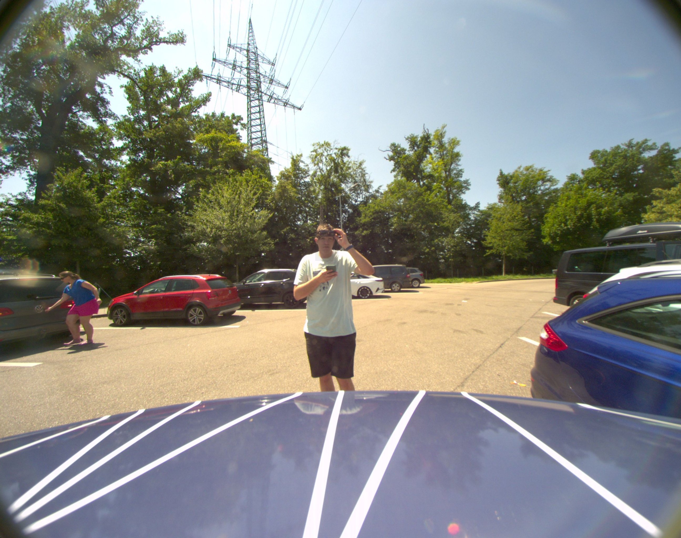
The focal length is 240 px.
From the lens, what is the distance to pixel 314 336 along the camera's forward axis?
1.98 metres

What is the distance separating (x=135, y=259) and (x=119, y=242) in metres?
8.79

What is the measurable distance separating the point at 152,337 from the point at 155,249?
62.0ft

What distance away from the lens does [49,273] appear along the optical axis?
16.0 metres

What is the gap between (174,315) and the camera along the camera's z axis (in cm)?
684

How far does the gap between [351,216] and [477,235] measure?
1817 centimetres

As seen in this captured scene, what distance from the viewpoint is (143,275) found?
1899 cm

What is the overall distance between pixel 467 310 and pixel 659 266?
15.8 feet

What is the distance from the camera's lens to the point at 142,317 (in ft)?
22.8

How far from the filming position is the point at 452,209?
99.9 ft

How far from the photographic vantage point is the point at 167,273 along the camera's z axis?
19824 millimetres

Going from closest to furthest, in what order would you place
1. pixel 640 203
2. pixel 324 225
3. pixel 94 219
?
pixel 94 219, pixel 324 225, pixel 640 203

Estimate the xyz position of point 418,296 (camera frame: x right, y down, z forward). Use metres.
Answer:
(4.29, 1.37, 13.38)

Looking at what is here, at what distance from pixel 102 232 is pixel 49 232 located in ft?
5.86

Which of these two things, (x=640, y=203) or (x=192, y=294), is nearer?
(x=192, y=294)

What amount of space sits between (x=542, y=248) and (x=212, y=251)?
45.7m

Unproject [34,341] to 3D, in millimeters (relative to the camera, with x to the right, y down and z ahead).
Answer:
(-6470, 1472, 5034)

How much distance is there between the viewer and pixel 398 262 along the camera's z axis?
2936 cm

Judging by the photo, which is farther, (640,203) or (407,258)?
(640,203)

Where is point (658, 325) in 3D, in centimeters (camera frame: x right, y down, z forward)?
(171, 29, 129)

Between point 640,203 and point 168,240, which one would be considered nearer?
point 168,240

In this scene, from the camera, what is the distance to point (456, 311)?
8.59 metres

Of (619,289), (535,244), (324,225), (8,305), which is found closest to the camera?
(619,289)
